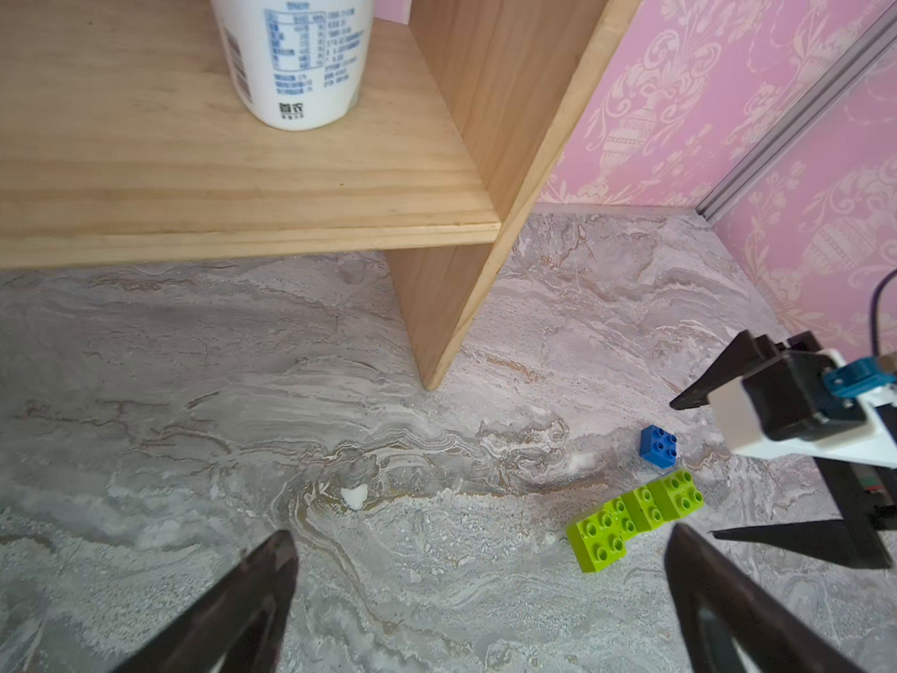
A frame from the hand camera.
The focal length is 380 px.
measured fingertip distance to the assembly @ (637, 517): 29 cm
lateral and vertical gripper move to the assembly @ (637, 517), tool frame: right 14 cm / down 20 cm
